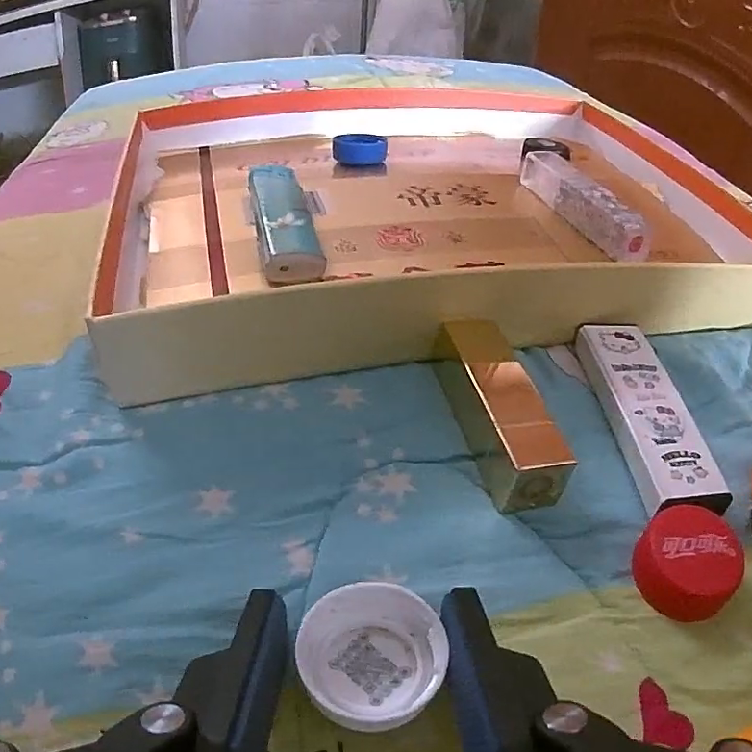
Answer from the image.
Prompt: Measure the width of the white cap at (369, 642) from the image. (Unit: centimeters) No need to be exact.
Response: around 3 centimeters

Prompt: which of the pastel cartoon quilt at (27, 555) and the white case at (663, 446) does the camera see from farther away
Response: the white case

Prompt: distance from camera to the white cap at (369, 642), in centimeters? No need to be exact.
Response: around 12 centimeters

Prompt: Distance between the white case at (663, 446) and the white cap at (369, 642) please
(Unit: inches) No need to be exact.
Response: around 4 inches

